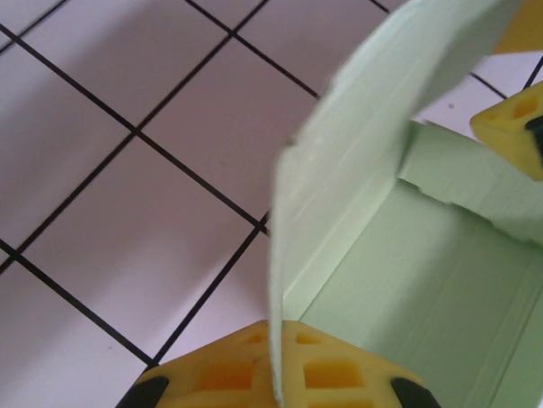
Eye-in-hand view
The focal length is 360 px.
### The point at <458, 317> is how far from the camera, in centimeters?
Maybe 22.3 cm.

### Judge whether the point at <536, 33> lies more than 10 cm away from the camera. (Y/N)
Y

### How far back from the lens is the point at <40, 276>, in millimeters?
About 199 mm.

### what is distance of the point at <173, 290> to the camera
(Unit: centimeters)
Maybe 20.7 cm.

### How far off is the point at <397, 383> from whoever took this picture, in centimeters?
It's roughly 6.2 cm from the lens.

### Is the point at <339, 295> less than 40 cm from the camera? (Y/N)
Y

